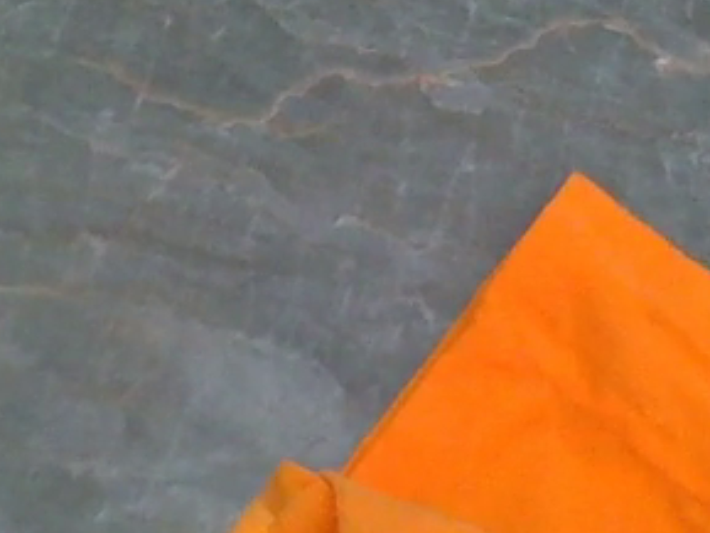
<question>closest to cam between the spot at pixel [207, 443] and the spot at pixel [529, 87]?</question>
<answer>the spot at pixel [207, 443]</answer>
<question>closest to cam between the spot at pixel [490, 426] and the spot at pixel [399, 3]?</question>
<answer>the spot at pixel [490, 426]</answer>
<question>What is the Euclidean distance between the spot at pixel [399, 3] and the spot at pixel [318, 359]? Round it.</question>
<answer>15 centimetres</answer>
